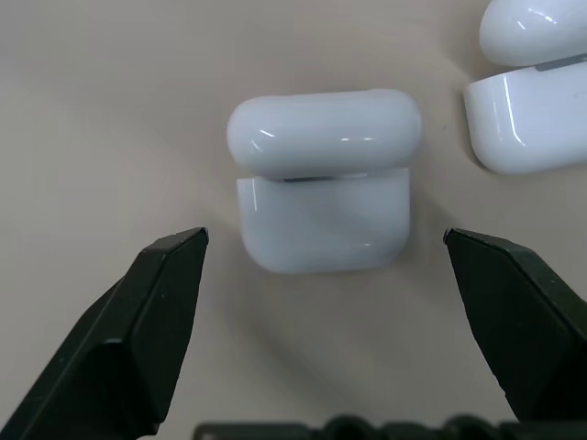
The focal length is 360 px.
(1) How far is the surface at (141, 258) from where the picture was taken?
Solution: It's about 7.4 centimeters away.
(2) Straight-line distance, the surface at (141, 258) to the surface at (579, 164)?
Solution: Around 11.9 centimeters.
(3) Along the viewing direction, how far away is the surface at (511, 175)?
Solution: Depth: 10.2 centimeters.
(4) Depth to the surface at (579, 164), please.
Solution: Roughly 10.2 centimeters from the viewpoint.
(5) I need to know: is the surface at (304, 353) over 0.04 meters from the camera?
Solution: Yes
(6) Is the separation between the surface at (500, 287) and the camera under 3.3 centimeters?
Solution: No
